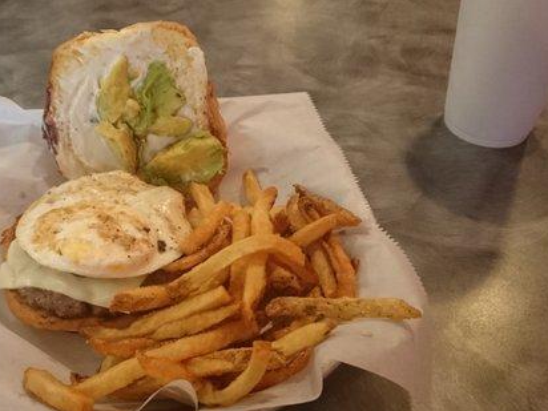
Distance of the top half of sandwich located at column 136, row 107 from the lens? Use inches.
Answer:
Roughly 27.2 inches
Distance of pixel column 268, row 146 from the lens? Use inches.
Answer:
Roughly 27.6 inches
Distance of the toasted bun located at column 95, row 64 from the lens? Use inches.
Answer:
Roughly 27.0 inches
